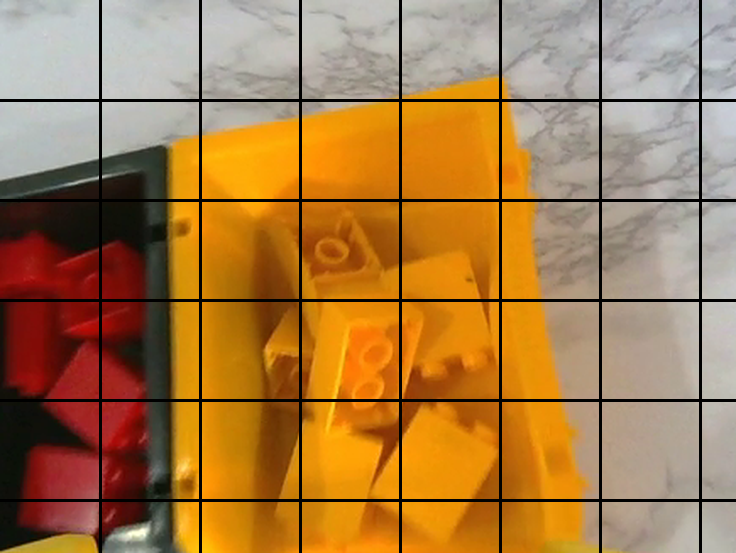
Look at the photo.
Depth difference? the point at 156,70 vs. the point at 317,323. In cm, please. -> About 10.2 centimetres.
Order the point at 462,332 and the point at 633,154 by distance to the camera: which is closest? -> The point at 462,332.
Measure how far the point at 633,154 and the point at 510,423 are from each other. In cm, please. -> About 12.8 centimetres.
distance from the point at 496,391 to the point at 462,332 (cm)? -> About 2.9 centimetres.
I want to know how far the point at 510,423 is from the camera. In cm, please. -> About 24.0 centimetres.
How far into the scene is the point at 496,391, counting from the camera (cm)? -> About 25.9 centimetres.
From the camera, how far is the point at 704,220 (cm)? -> About 27.5 centimetres.
